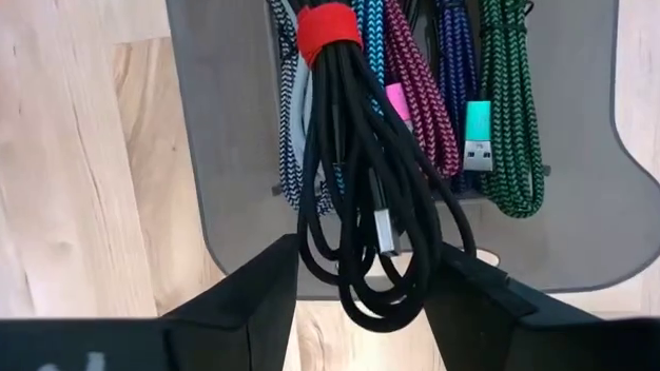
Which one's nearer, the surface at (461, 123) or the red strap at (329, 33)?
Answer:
red strap at (329, 33)
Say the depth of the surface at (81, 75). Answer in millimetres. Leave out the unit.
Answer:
197
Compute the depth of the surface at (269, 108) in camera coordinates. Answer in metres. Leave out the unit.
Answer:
0.186
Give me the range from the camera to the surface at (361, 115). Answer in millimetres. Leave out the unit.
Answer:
100
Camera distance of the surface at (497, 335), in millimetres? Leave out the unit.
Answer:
65
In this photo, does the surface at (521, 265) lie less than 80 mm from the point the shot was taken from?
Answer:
No
